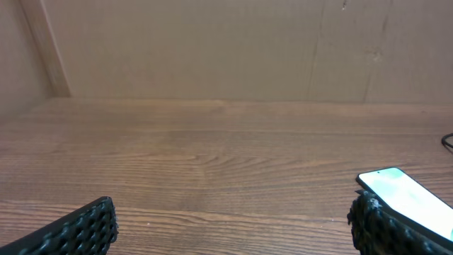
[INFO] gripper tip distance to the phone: 32.2 centimetres.
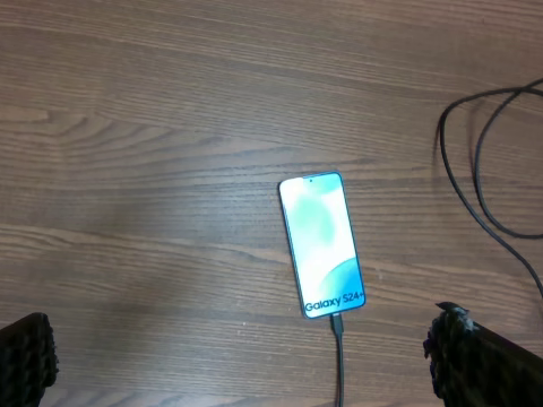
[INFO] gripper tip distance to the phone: 34.0 centimetres.
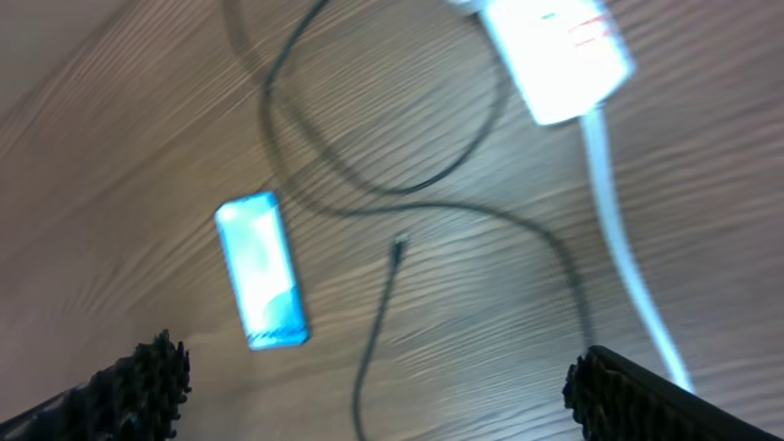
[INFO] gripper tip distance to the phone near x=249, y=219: 34.8 centimetres.
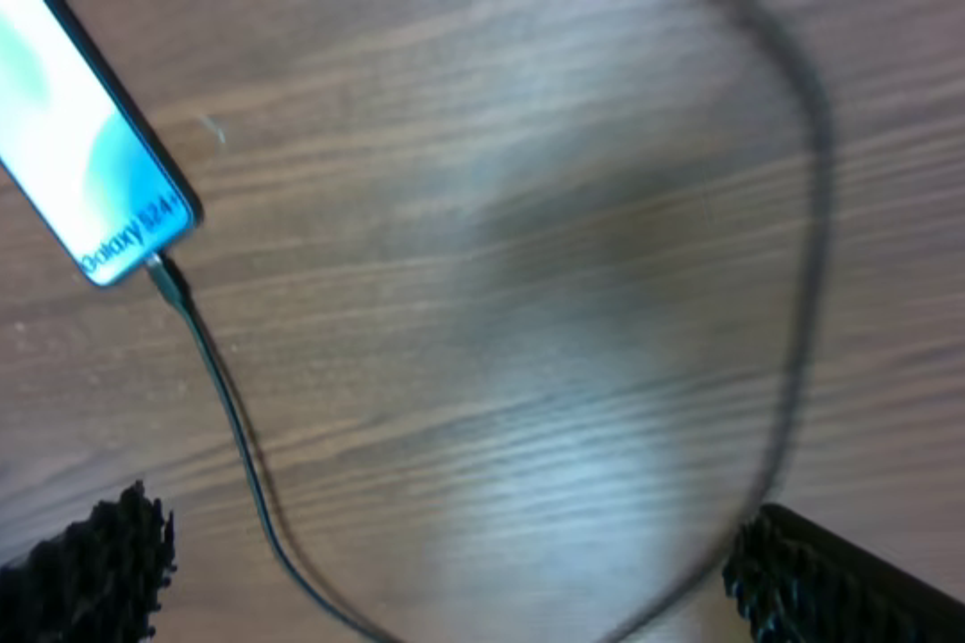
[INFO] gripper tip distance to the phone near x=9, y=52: 29.6 centimetres.
